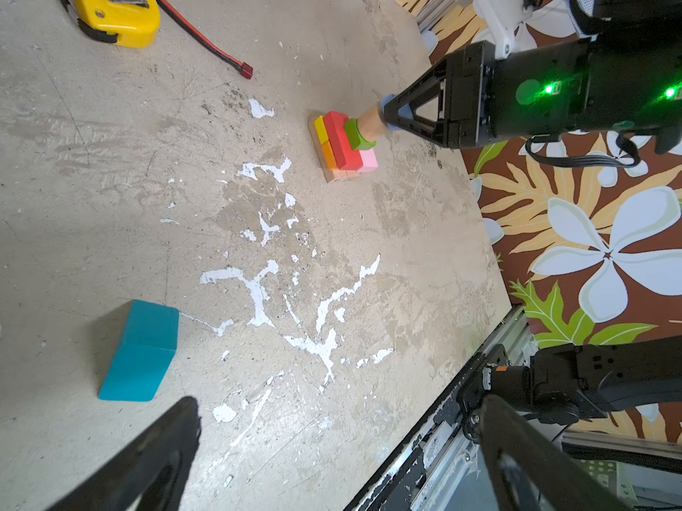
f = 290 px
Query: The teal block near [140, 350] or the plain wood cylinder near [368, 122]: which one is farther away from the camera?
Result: plain wood cylinder
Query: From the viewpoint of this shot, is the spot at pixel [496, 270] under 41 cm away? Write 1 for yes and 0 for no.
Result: 0
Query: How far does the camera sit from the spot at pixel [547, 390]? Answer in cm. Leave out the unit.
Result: 38.9
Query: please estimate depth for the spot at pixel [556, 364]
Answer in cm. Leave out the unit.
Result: 39.8
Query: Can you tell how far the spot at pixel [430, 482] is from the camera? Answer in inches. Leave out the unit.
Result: 13.6
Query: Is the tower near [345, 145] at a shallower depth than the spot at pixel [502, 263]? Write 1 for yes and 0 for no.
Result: 1
